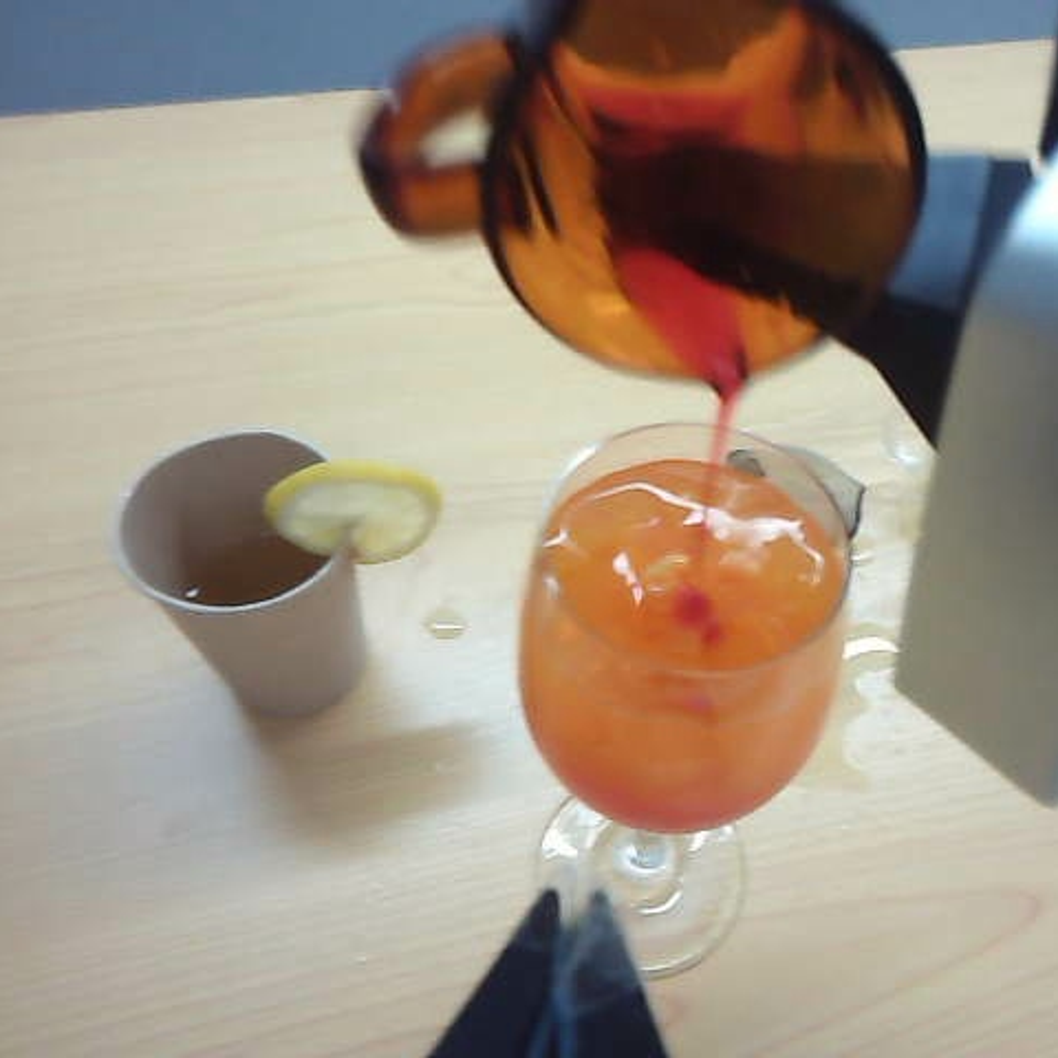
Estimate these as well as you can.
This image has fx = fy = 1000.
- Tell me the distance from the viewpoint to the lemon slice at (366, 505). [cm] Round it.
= 32
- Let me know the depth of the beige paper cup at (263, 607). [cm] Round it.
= 31
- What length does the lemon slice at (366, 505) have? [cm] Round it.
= 5
